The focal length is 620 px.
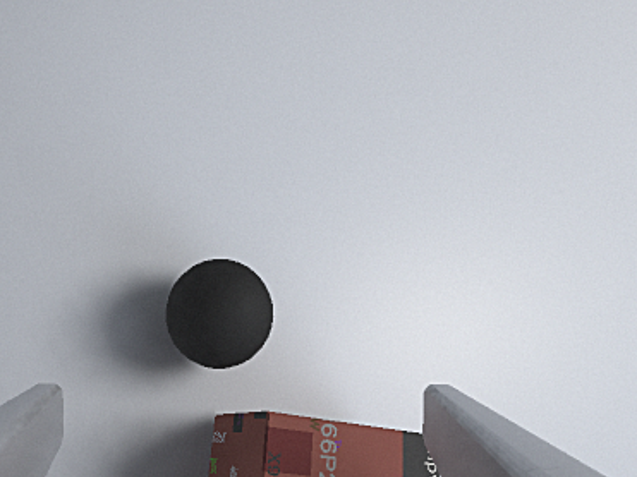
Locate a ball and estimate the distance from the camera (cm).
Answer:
(218,313), 22.7 cm

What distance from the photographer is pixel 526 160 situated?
398 millimetres

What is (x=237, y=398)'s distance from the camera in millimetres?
265

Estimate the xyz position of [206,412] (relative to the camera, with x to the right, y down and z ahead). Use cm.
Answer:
(-4.6, 7.1, 25.6)

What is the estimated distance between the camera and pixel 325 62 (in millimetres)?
340

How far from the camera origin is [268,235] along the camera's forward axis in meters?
0.29

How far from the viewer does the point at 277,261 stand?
291 millimetres

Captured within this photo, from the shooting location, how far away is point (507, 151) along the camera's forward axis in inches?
15.41

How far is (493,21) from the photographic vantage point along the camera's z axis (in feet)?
1.39

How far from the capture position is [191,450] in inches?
9.82

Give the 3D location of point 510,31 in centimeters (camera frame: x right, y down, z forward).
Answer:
(12.9, -14.1, 42.9)
